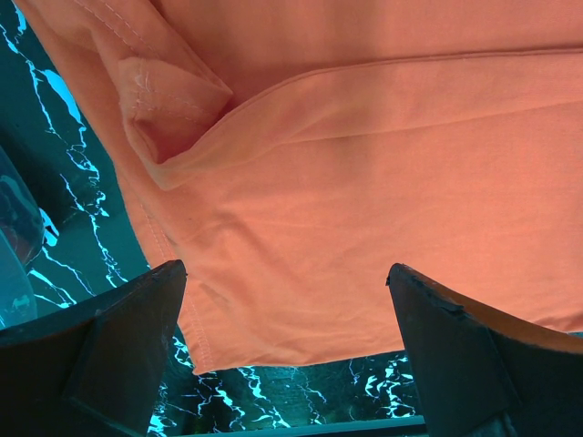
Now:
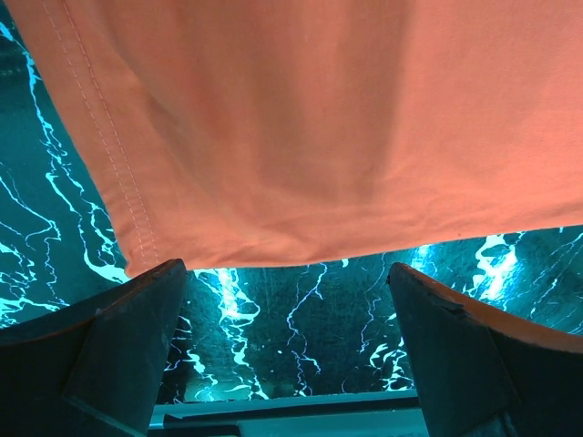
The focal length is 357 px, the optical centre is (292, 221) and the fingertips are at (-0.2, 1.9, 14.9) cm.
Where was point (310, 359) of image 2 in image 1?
[314, 391]
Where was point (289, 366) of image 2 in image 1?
[298, 397]
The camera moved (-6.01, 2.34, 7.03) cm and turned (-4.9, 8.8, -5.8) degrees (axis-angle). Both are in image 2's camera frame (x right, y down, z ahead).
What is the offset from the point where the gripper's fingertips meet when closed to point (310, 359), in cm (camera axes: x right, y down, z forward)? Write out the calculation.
In image 1: (314, 391)
Lens distortion: small
Without the rotation = (314, 391) rotated by (4.9, -8.8, 5.8) degrees = (244, 354)
Parallax in x = 244 - 310 = -66 px
Pixels from centre = 244 - 292 = -48 px
Depth = (focal length × move right - pixels from centre × move ahead) / parallax = (357 × (-6.01) - (-48) × 7.03) / (-66) = (-2145.57 - (-337.44)) / (-66) = -1808.13 / (-66) = 27.4 cm
Right of the camera = (x - centre x) × depth / focal length = (310 - 292) × 27.4 / 357 = 1.4 cm
Down from the camera = (y - centre y) × depth / focal length = (359 - 221) × 27.4 / 357 = 10.6 cm
From the fingertips = (right, down, depth) - fingertips = (1.4, 10.6, 27.4) - (-0.2, 1.9, 14.9) = (1.6, 8.7, 12.5) cm
Between the fingers? no
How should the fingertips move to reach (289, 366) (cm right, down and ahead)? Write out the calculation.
In image 1: (298, 397)
Lens distortion: small
Without the rotation = (298, 397) rotated by (4.9, -8.8, 5.8) degrees = (228, 359)
Parallax in x = 228 - 289 = -61 px
Pixels from centre = 228 - 292 = -64 px
Depth = (focal length × move right - pixels from centre × move ahead) / parallax = (357 × (-6.01) - (-64) × 7.03) / (-61) = (-2145.57 - (-449.92)) / (-61) = -1695.65 / (-61) = 27.8 cm
Right of the camera = (x - centre x) × depth / focal length = (289 - 292) × 27.8 / 357 = -0.2 cm
Down from the camera = (y - centre y) × depth / focal length = (366 - 221) × 27.8 / 357 = 11.3 cm
From the fingertips = (right, down, depth) - fingertips = (-0.2, 11.3, 27.8) - (-0.2, 1.9, 14.9) = (0.0, 9.4, 12.9) cm
Between the fingers? no
